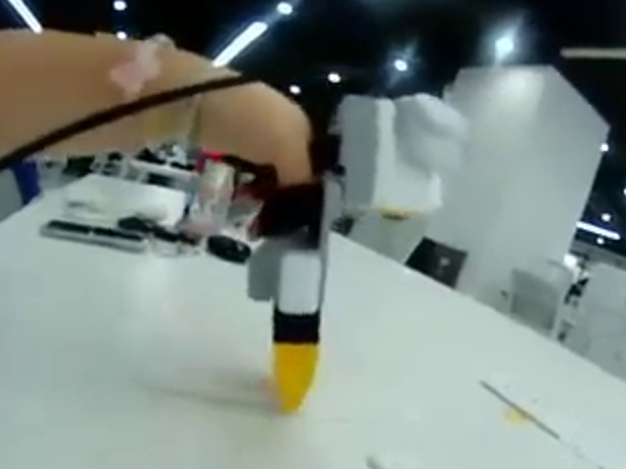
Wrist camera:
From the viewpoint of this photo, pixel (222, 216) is 76.0 cm away.
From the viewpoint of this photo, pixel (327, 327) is 46.3 cm away.
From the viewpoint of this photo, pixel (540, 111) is 273.8 cm away.
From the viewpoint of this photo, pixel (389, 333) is 50.1 cm away.
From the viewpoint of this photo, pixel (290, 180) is 26.2 cm away.
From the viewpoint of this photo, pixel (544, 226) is 297.8 cm away.
